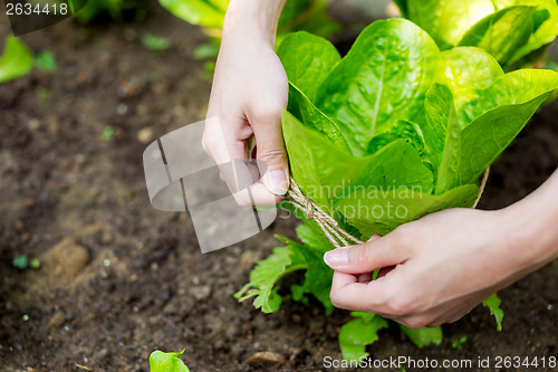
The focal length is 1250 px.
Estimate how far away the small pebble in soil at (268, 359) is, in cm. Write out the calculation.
Edge pixels: (247, 359), (286, 360)
Physical size ~ 2.8 cm
Size in the image = sqrt((286 - 247)**2 + (360 - 359)**2) = 39 px
Depth = focal length * physical size / size in the image = 1250 * 2.8 / 39 = 89.7 cm
